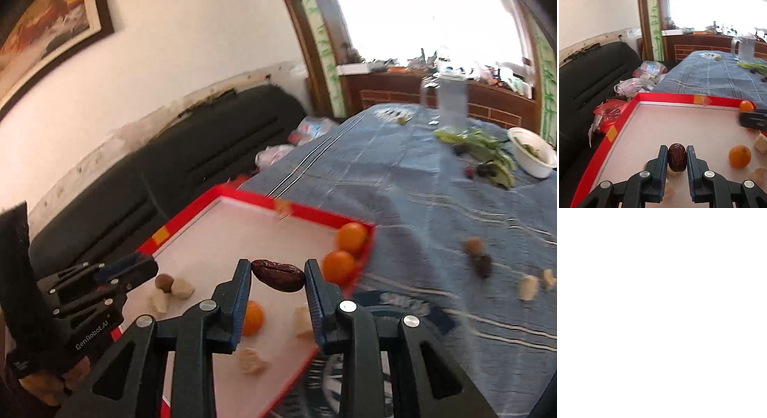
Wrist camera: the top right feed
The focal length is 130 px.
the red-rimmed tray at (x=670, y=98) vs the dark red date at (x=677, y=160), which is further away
the red-rimmed tray
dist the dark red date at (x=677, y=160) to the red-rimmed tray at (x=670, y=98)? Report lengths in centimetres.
19 centimetres
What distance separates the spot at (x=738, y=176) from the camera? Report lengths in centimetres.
13 centimetres
